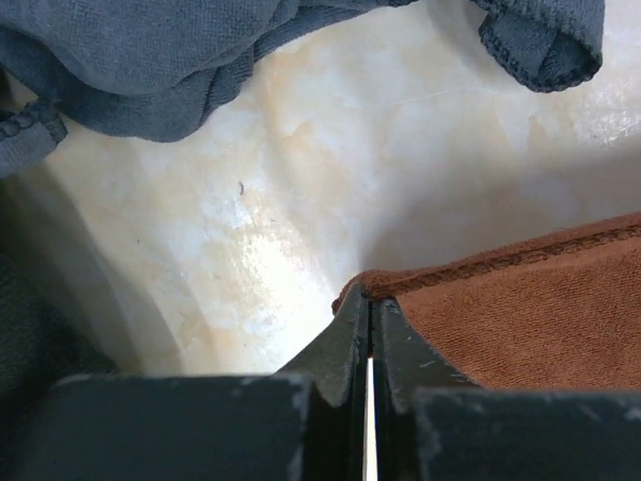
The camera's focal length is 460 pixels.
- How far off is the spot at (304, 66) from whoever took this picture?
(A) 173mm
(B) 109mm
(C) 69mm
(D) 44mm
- A
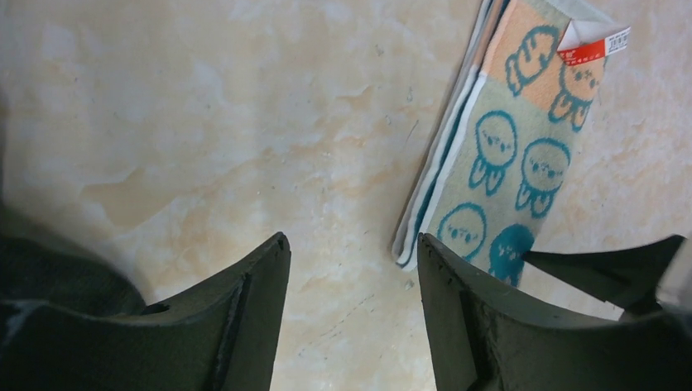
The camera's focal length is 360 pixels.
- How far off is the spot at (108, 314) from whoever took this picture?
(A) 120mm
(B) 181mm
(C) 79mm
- B
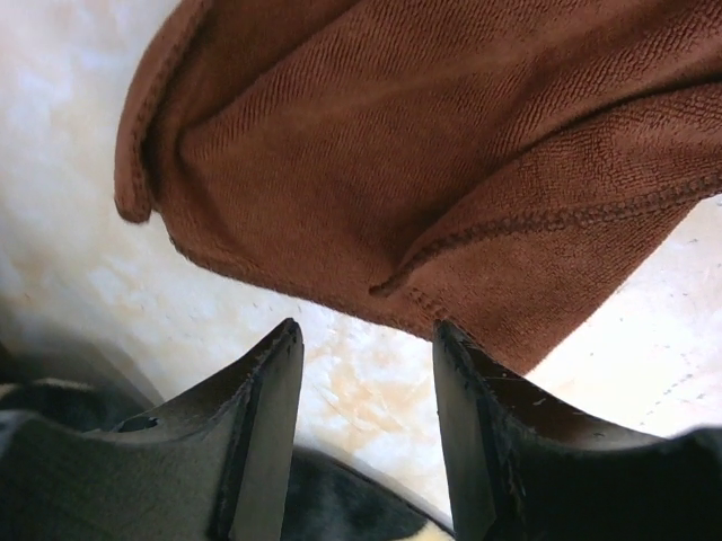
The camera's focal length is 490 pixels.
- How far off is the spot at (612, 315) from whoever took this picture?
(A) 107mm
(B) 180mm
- B
